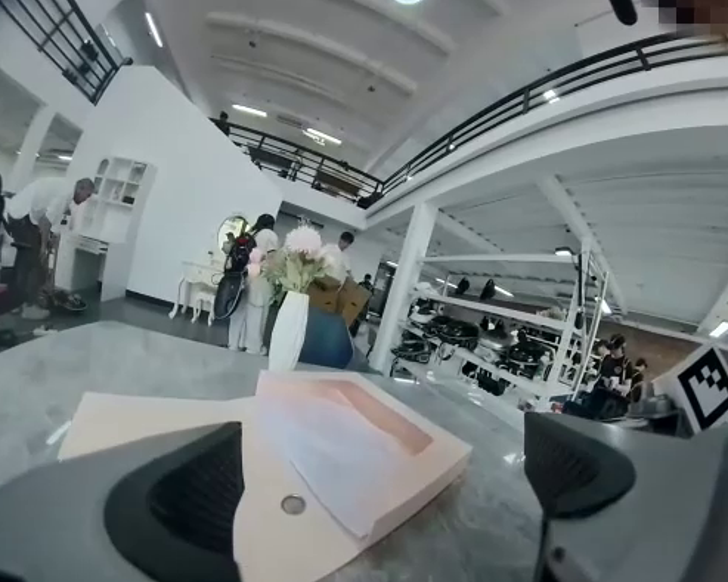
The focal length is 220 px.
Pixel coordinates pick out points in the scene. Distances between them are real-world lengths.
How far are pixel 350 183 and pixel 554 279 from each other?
480.9 cm

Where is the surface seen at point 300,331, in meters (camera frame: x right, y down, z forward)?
(-0.143, 0.089, 0.490)

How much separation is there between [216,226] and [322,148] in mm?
4994

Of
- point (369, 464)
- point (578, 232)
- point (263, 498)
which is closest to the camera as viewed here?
point (263, 498)

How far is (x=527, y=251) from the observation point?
351.4 cm

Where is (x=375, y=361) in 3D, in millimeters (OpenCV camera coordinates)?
(146, 904, 2782)

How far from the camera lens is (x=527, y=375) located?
1.195m

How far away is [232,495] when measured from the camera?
0.067m

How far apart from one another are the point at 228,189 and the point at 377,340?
3023mm

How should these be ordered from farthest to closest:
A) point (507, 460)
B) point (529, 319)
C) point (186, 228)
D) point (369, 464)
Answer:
point (186, 228) > point (529, 319) > point (507, 460) > point (369, 464)

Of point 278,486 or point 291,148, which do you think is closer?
point 278,486

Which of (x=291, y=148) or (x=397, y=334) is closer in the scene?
(x=397, y=334)

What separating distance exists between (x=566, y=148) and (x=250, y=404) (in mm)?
2204

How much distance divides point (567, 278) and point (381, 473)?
6.360ft

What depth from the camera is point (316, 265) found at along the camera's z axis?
0.499m

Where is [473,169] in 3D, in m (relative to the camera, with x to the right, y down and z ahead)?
(1.104, -1.296, 2.047)

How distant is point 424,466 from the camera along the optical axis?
0.229 meters

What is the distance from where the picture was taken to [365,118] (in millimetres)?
5584

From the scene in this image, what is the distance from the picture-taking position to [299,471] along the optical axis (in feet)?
0.754

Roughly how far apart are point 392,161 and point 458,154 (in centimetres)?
433.4

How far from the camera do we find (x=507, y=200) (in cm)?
244.9

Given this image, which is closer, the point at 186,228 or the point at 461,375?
the point at 461,375

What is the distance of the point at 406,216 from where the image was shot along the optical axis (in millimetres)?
3612
